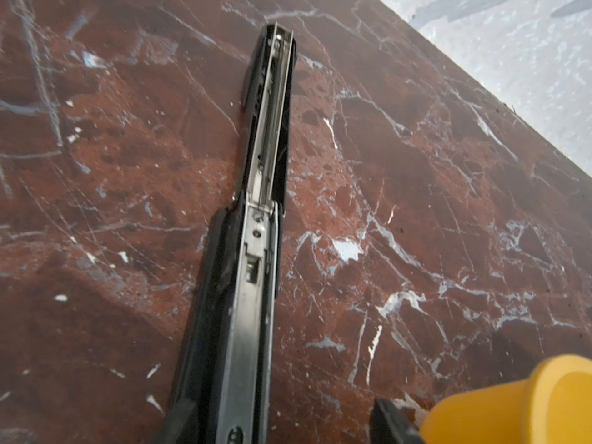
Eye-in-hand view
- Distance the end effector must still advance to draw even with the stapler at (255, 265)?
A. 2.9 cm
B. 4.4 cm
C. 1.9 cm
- B
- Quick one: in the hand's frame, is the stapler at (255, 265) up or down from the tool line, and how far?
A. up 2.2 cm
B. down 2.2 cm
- A
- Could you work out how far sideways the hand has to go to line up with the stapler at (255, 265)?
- Left 0.9 cm
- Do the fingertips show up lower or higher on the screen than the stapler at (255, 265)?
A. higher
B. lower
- B
